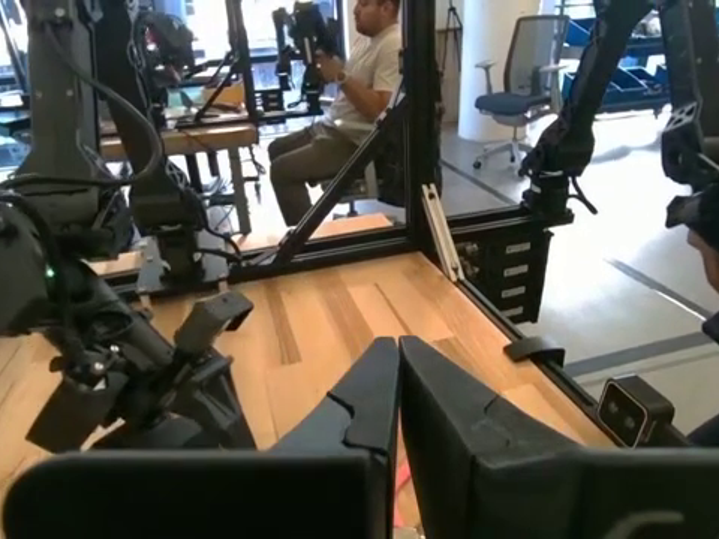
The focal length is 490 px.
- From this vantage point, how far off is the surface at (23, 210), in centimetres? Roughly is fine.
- About 29 centimetres.
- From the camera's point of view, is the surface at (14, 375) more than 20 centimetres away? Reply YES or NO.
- YES
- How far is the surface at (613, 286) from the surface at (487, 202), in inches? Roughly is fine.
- Close to 42 inches.
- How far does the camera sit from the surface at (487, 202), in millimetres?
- About 3125 millimetres from the camera.
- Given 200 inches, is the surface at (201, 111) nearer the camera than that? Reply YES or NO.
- YES
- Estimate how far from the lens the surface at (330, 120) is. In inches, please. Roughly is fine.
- I'd say 84 inches.
